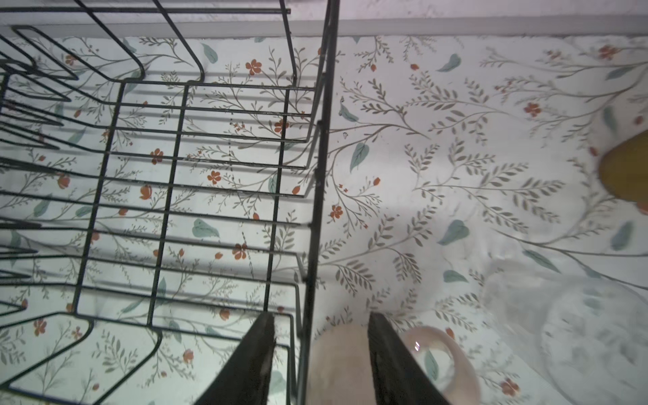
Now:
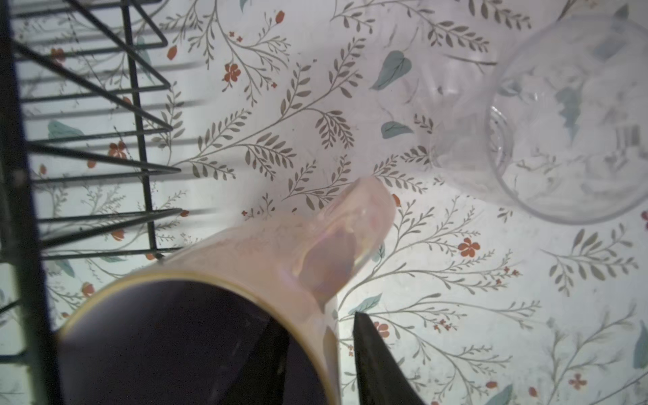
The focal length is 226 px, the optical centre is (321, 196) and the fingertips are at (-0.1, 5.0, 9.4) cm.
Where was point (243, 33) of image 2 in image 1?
[348, 187]
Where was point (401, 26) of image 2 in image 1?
[463, 204]
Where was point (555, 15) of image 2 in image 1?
[577, 217]
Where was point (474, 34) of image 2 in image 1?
[517, 219]
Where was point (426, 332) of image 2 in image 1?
out of view
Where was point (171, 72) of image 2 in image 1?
[292, 203]
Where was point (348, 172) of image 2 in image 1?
[414, 303]
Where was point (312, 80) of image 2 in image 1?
[394, 228]
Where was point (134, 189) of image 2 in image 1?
[245, 283]
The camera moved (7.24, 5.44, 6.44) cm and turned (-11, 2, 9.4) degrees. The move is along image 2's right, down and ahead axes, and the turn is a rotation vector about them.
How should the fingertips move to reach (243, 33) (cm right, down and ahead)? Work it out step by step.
Match in image 1: (348, 187)
Lens distortion: small, but non-square pixels can throw off triangulation
Depth ≈ 16.6 cm
Right of the camera ≈ -5.8 cm
Down from the camera ≈ -11.2 cm
Offset = (right, down, depth) - fingertips = (-5.8, -11.2, 16.6) - (-0.1, 5.0, 9.4) = (-5.7, -16.2, 7.2) cm
Would closing now pinch that exact spot? no
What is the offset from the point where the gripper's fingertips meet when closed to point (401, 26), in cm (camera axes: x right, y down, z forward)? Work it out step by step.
Match in image 1: (463, 204)
Lens distortion: small, but non-square pixels can throw off triangulation
Depth ≈ 16.0 cm
Right of the camera ≈ 5.6 cm
Down from the camera ≈ -11.3 cm
Offset = (right, down, depth) - fingertips = (5.6, -11.3, 16.0) - (-0.1, 5.0, 9.4) = (5.7, -16.3, 6.6) cm
Would closing now pinch that exact spot? no
